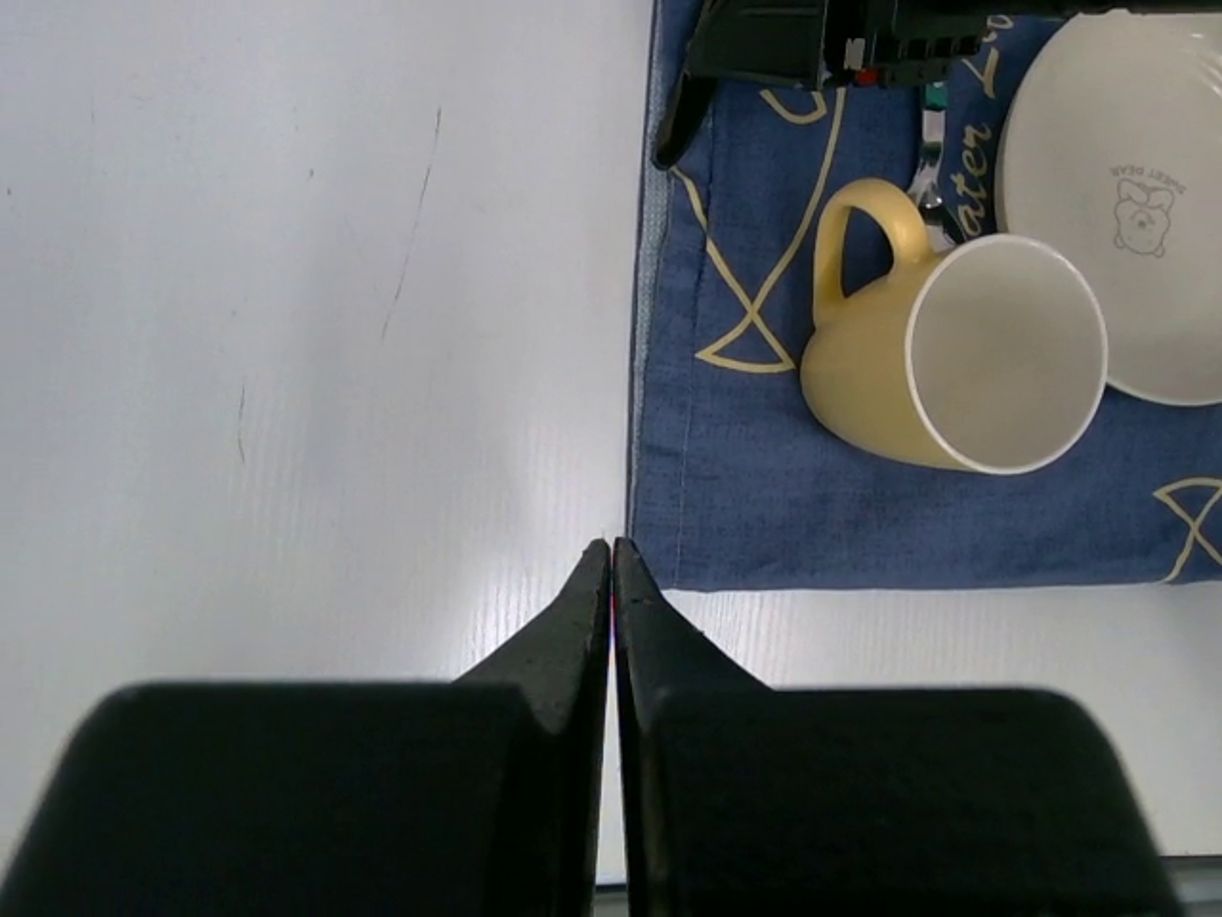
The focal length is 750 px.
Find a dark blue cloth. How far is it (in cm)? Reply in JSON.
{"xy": [753, 497], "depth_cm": 33.3}
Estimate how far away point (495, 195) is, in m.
0.313
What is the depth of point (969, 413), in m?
0.294
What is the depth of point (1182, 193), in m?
0.375
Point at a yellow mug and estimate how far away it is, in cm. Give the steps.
Position in the image: (965, 362)
Edge pixels: (816, 292), (1099, 403)
Apparent size = √((1099 - 816)² + (403 - 292)²) = 304 px
Physical size ≈ 11.3 cm
Depth = focal length × physical size / apparent size = 750 × 11.3 / 304 = 27.9 cm
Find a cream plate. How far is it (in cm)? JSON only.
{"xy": [1110, 176], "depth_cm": 36.6}
